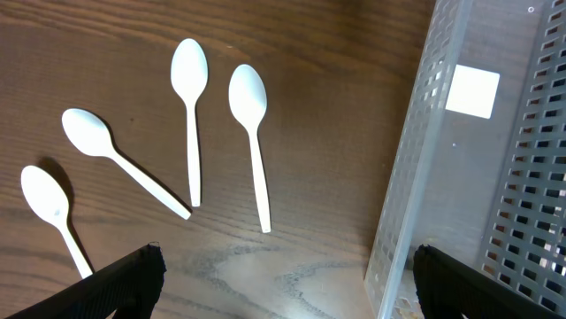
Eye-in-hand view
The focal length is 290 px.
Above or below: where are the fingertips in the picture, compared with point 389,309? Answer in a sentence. In the picture, the fingertips are above point 389,309.
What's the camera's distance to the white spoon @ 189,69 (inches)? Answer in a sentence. The camera is 11.2 in from the white spoon @ 189,69.
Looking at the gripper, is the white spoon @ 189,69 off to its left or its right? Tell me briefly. Left, no doubt.
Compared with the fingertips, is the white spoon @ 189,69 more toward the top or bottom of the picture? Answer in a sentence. The white spoon @ 189,69 is closer to the top edge than the fingertips.
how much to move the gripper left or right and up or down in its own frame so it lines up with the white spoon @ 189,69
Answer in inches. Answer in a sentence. The sideways and vertical offset from the gripper's axis to the white spoon @ 189,69 is 3.8 in to the left and 1.1 in up.
